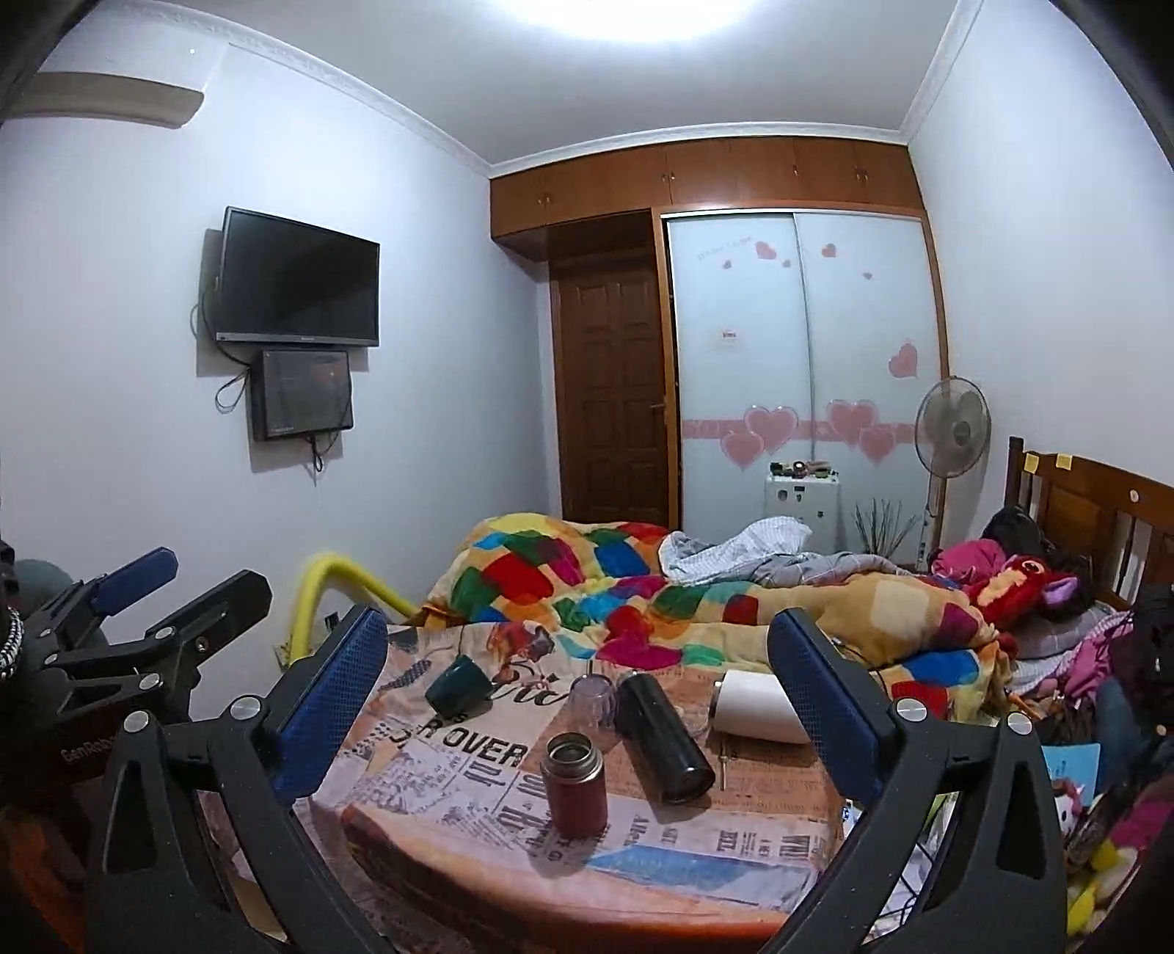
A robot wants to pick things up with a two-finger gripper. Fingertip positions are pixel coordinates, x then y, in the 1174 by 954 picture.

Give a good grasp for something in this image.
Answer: [[531, 776], [613, 765]]

